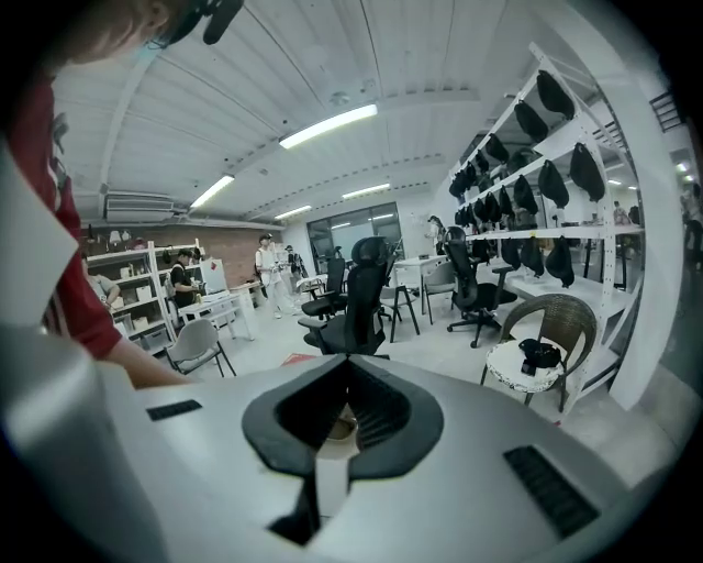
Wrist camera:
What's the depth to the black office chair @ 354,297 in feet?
about 3.2 ft
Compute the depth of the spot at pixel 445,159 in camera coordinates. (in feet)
about 9.7 ft
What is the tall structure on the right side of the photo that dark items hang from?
It is a white shelving rack.
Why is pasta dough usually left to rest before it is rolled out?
Resting lets the gluten relax, so the dough is easier to roll.
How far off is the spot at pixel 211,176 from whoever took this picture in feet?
about 7.1 ft
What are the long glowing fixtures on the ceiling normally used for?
They are used to light up the room.
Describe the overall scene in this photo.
A wide, fisheye view shows a bright indoor workspace with a white ceiling and long strip lights. There are desks, chairs and shelving around the room, and several people are in the background. Part of a person in a red top is close to the camera on the left, and a gripper fills the bottom of the view.
